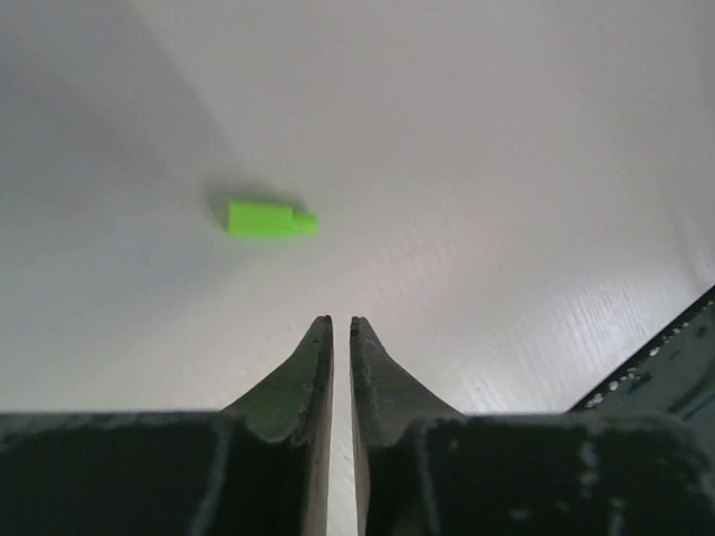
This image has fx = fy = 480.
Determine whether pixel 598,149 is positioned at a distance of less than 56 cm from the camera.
Yes
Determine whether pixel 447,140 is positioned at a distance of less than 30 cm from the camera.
Yes
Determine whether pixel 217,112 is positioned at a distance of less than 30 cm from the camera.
Yes
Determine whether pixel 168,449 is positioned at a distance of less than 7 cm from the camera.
Yes
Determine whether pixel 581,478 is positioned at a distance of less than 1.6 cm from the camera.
No
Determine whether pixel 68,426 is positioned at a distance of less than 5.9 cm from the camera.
Yes
